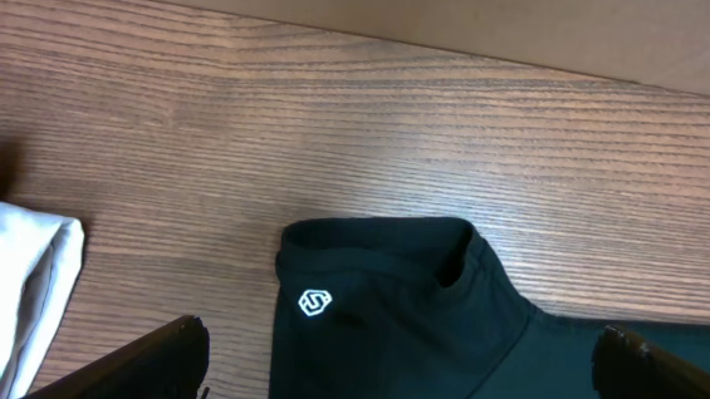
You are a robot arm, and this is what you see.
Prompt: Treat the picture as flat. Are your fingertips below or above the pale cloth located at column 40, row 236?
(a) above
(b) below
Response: b

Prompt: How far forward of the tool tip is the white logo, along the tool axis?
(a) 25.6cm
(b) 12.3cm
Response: b

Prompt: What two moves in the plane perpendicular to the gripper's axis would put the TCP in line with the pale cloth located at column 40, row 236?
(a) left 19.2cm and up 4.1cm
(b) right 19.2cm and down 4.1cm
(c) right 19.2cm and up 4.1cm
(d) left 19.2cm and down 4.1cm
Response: d

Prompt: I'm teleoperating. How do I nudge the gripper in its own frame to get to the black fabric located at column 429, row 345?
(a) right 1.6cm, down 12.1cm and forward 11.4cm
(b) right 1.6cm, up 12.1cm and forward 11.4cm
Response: a

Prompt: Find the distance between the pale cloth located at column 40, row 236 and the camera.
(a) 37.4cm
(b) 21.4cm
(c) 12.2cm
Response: b

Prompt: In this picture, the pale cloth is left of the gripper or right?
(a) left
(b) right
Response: a

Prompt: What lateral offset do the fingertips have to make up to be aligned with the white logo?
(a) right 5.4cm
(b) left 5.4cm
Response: b

